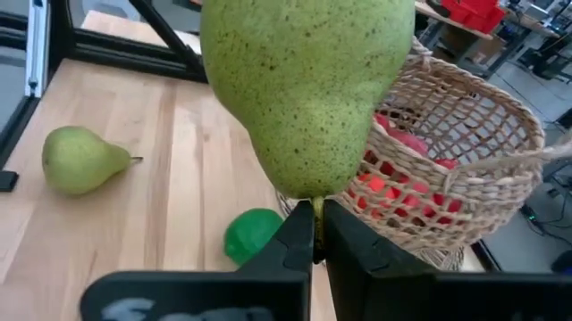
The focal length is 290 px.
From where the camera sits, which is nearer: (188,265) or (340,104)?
(340,104)

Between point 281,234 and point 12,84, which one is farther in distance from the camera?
point 12,84

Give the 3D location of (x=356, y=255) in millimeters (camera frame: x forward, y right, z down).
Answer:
(64, 16, 21)

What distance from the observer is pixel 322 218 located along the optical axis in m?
0.093

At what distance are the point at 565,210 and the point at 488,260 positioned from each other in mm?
2735

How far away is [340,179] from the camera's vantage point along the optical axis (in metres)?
0.104

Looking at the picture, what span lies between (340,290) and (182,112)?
1.581 feet

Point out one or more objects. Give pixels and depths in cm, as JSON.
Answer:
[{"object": "big pear", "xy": [308, 85], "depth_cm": 9.3}]

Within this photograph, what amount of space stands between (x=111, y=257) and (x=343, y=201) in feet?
0.969

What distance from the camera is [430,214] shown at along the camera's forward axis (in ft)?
1.131

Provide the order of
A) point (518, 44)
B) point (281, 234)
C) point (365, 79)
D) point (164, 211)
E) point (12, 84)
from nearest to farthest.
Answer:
point (281, 234), point (365, 79), point (164, 211), point (12, 84), point (518, 44)

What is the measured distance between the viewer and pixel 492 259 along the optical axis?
1.673 ft

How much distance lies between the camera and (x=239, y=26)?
91mm

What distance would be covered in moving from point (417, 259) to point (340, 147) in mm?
47

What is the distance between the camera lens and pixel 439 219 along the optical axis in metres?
0.347

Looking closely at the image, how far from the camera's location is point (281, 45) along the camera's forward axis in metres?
0.089

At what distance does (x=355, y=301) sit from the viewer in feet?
0.215

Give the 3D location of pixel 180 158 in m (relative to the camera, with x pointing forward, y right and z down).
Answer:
(0.436, -0.160, -0.006)
